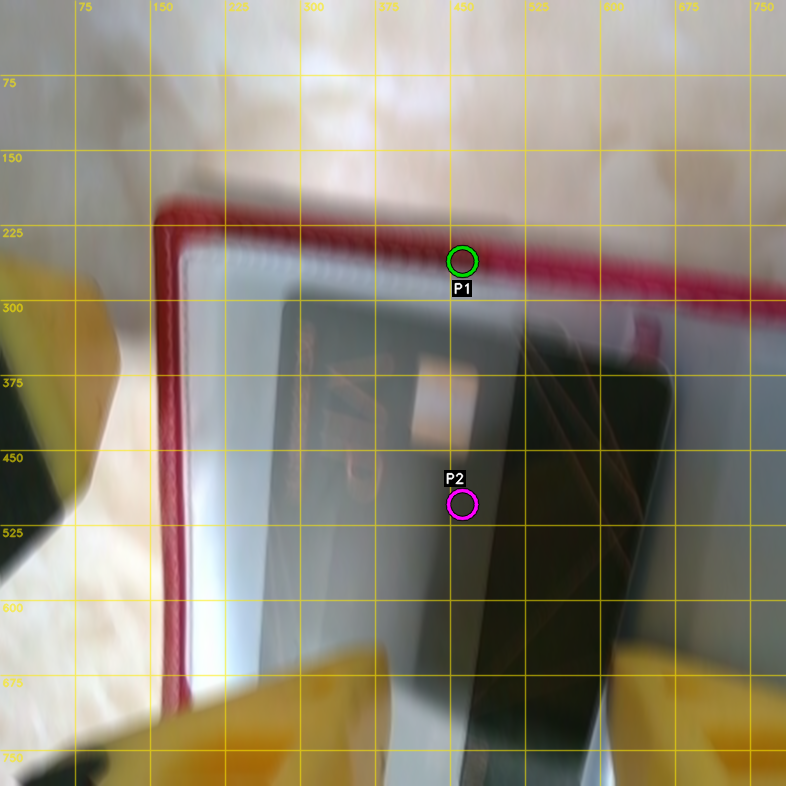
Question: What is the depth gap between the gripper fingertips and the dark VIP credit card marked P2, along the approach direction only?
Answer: Approx. 14 millimeters

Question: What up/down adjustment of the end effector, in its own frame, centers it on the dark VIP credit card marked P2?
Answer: Up 20 millimeters

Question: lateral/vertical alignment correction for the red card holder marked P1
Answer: Left 5 millimeters; up 52 millimeters

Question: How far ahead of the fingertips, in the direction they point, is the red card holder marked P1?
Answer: Approx. 25 millimeters

